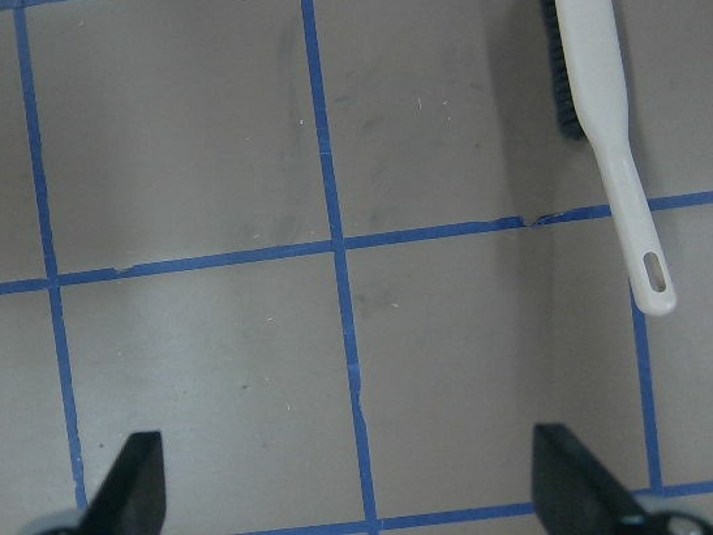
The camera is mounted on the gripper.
### What is the depth gap between the gripper fingertips and the handle at <653, 290>, along the approach direction only?
(A) 12.2 centimeters
(B) 25.0 centimeters
(C) 105.1 centimeters
(D) 51.3 centimeters
B

### In this picture, the handle at <653, 290> is left of the gripper or right?
(A) left
(B) right
B

